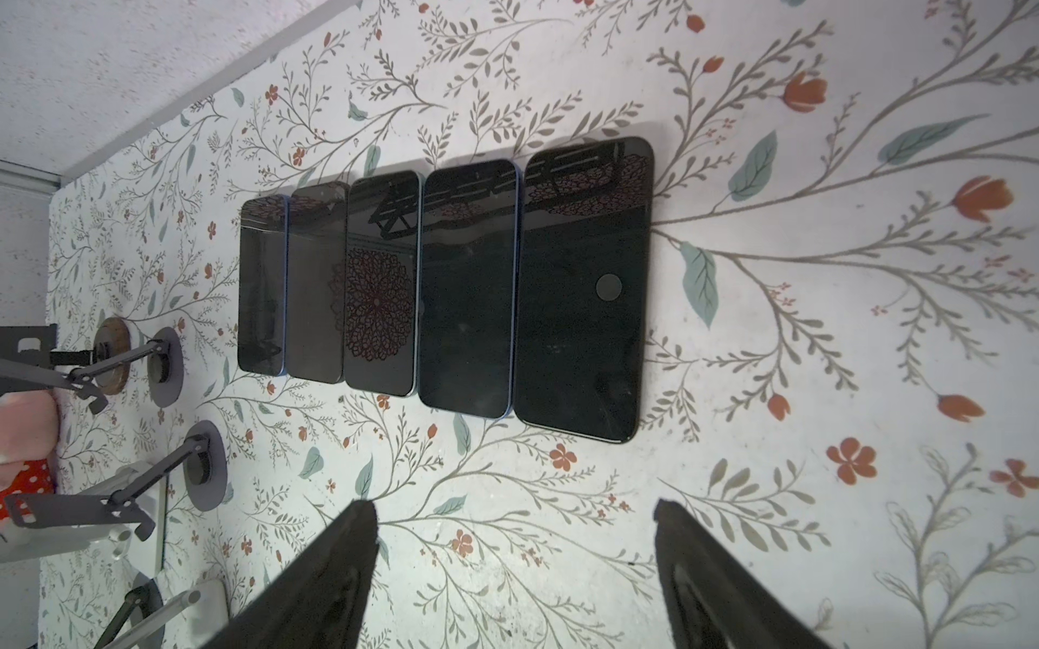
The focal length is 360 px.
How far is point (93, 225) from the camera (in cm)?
51.7
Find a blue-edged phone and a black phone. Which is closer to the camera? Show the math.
Blue-edged phone: pixel (264, 212), depth ≈ 32.1 cm
Black phone: pixel (590, 183), depth ≈ 19.7 cm
Compare the depths: 19.7 < 32.1
Closer: black phone
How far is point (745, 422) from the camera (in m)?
0.168
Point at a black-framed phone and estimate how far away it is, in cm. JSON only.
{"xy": [380, 276], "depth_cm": 26.1}
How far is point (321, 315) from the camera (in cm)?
28.8
